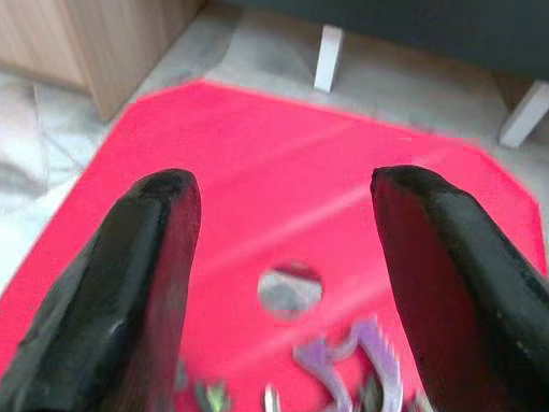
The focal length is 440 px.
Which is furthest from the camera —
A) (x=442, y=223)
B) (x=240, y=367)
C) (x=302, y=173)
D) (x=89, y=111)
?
(x=89, y=111)

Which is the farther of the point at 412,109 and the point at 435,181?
the point at 412,109

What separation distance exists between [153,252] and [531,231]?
227 millimetres

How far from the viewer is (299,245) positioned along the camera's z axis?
0.701 ft

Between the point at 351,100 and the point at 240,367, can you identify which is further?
the point at 351,100

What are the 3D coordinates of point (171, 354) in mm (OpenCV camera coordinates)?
(-17, 24, 72)

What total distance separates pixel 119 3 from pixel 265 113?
2.032 feet

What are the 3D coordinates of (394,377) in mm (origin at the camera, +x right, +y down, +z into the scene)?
(48, 68, 175)

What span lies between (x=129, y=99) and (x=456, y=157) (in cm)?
76.1

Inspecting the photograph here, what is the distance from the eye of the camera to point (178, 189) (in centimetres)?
8.2

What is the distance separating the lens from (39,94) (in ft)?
2.861

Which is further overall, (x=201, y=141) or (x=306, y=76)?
(x=306, y=76)

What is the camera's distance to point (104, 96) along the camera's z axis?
0.794 m

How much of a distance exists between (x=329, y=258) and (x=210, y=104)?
0.126 metres

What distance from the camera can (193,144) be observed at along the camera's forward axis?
250mm

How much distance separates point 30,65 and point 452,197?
87.8 centimetres

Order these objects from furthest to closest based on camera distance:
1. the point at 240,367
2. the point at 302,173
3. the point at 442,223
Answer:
the point at 302,173
the point at 240,367
the point at 442,223

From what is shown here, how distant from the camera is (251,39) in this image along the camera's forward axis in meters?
1.010

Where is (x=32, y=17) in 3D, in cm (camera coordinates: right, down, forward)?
(-38.2, -29.7, 66.8)

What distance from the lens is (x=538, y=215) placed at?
0.238 meters

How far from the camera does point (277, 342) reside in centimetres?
18.5

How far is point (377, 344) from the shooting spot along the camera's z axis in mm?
183

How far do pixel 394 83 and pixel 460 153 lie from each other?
74.6cm
